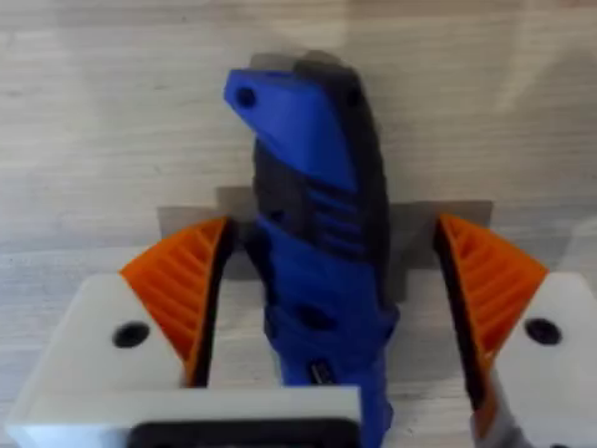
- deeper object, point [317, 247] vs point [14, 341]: Point [14, 341].
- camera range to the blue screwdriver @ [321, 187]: 18 centimeters.
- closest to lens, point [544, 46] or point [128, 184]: Point [544, 46].
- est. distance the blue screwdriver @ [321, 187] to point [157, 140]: 6 centimeters.
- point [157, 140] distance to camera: 18 centimeters.
